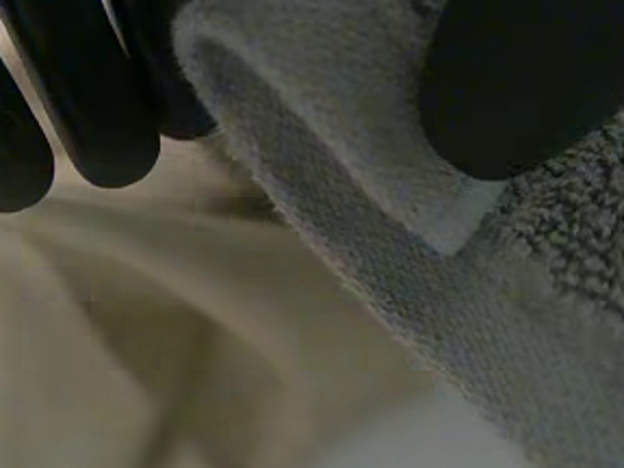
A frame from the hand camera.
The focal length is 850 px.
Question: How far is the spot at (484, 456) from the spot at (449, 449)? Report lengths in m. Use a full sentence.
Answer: Taking depth into account, the spot at (484, 456) and the spot at (449, 449) are 0.006 metres apart.

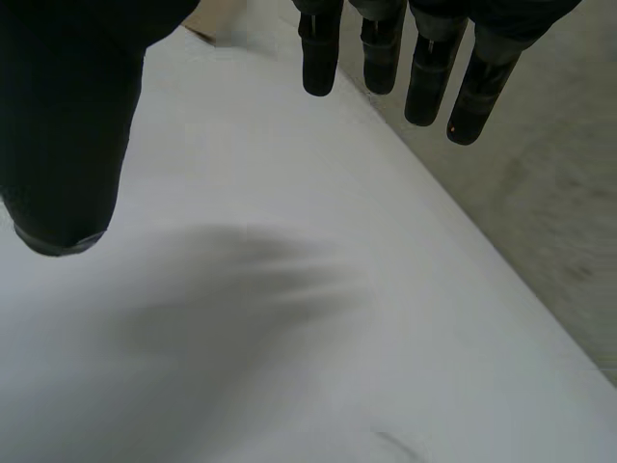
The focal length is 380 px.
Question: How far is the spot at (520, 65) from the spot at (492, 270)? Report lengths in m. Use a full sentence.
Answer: Taking depth into account, the spot at (520, 65) and the spot at (492, 270) are 0.352 metres apart.

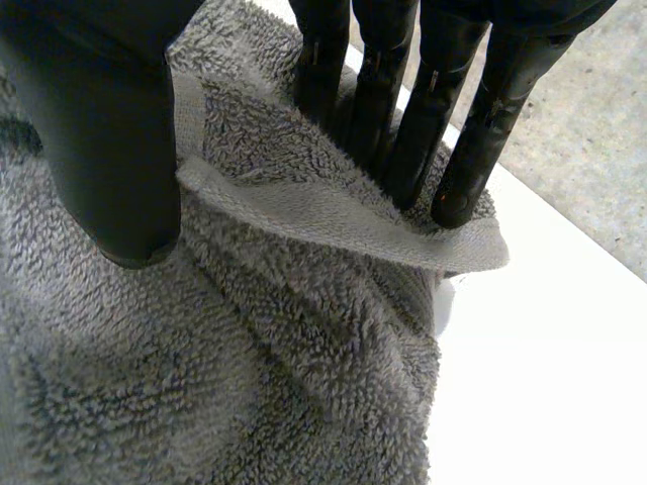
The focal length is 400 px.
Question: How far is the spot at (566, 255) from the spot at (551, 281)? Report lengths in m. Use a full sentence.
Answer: Taking depth into account, the spot at (566, 255) and the spot at (551, 281) are 0.099 metres apart.

